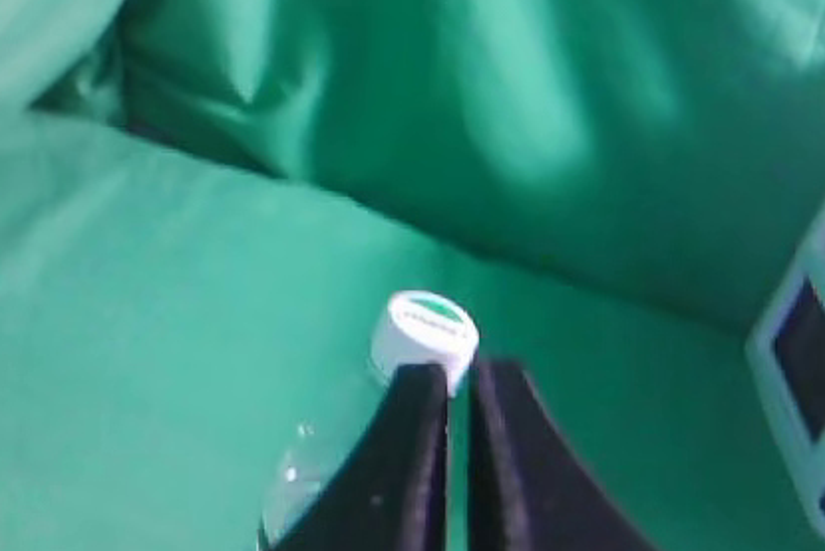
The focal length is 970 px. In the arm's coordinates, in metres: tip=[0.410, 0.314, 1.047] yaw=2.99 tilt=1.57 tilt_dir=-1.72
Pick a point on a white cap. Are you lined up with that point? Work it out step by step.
White cap: at (422, 333)
Going straight down, the gripper lands: below the image
Gap right in the image ≈ 0.016 m
Gap up in the image ≈ 0.162 m
Image right, in the arm's axes = (cos(yaw), sin(yaw)) = (cos(2.99), sin(2.99)) = (-0.989, 0.151)
Image up, in the arm's axes = (-sin(yaw), cos(yaw)) = (-0.151, -0.989)
Move = gap right * image right + gap up * image up = 0.016 * (-0.989, 0.151) + 0.162 * (-0.151, -0.989) = (-0.040, -0.158) m
Goal = tip + move = (0.410, 0.314) + (-0.040, -0.158) = (0.370, 0.156) m
Distance to move = sqrt((-0.040)^2 + (-0.158)^2) = 0.163 m
Lined up (within 0.02 m)? 0.163 >= 0.02, so no
